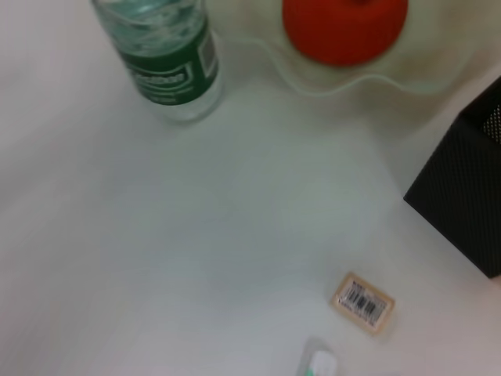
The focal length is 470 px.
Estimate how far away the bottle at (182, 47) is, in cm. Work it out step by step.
True span ≈ 5.8 cm
Endpoints: (125, 65), (215, 38)
Span in the image = √((215 − 125)² + (65 − 38)²) = 94 px
Distance = focal length × true span ÷ span in the image = 470 × 5.8 ÷ 94 = 29.0 cm
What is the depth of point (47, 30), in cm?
37.4
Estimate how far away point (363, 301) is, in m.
0.283
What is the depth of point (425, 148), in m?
0.319
